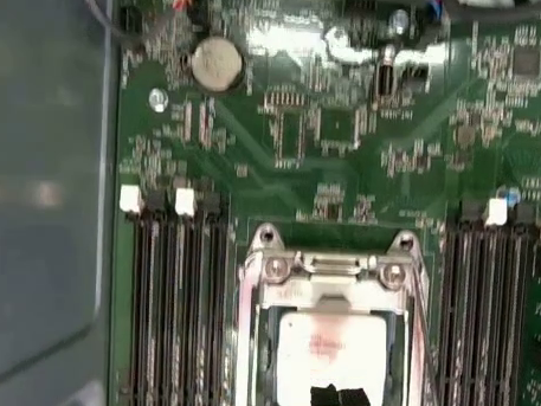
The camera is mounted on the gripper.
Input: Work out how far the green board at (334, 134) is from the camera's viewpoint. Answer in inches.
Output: 7.4 in, roughly.
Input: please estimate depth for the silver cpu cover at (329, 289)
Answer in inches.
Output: Somewhere near 7.1 in.
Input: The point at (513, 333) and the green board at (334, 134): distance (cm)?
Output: They're about 10.7 cm apart.
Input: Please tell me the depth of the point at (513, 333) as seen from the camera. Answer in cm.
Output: Close to 17.6 cm.
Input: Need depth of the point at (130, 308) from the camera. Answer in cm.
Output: I'd say 19.2 cm.
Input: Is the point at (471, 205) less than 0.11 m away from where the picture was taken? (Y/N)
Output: N
